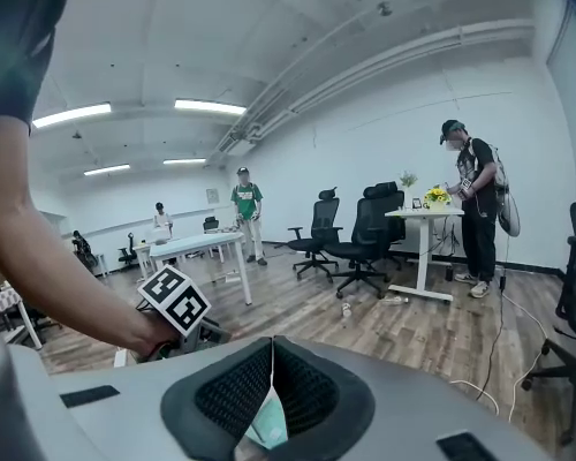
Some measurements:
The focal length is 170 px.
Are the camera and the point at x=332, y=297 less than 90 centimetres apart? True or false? false
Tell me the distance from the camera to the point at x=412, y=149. around 208 centimetres
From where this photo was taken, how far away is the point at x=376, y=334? around 100 centimetres
